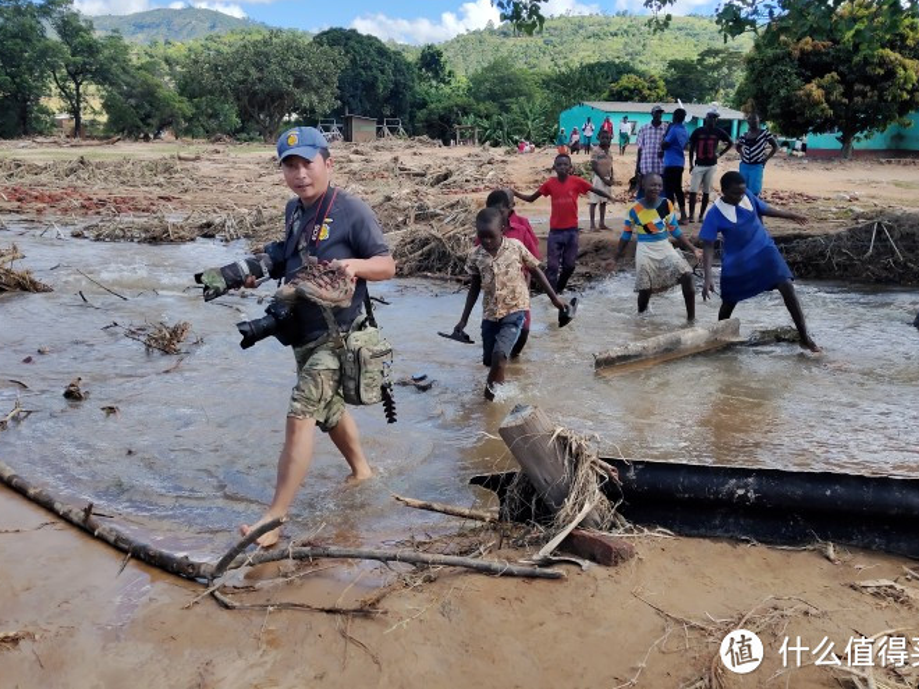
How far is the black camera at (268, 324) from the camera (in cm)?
370.1
